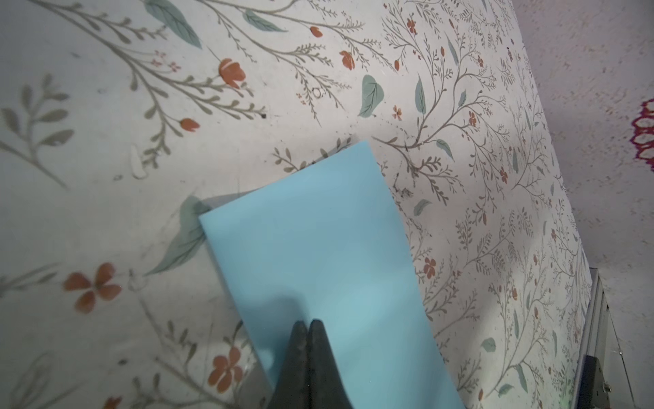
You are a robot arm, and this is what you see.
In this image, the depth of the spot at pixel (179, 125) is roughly 0.086 meters.
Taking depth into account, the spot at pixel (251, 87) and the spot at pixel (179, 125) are 0.037 meters apart.
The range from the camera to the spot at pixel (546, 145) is 0.372 meters.
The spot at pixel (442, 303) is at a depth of 0.159 meters.
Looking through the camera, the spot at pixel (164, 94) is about 0.085 meters away.
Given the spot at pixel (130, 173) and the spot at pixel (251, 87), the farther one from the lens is the spot at pixel (251, 87).
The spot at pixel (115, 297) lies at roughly 0.070 meters from the camera.
